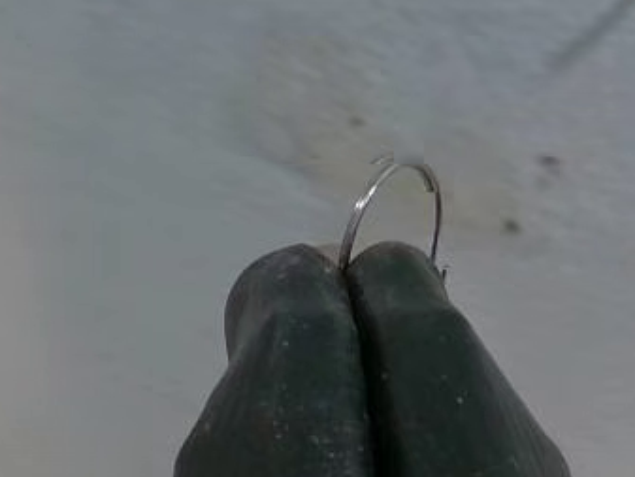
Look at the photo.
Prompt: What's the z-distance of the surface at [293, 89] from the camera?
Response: ~11.8 inches

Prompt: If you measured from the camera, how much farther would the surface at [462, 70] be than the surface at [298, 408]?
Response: ~8.6 inches

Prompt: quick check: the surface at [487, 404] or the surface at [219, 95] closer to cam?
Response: The surface at [487, 404]

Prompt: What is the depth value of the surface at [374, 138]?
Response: ~11.6 inches

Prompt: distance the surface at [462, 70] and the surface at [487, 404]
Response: ~9.1 inches

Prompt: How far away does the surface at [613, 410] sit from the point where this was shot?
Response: ~11.6 inches

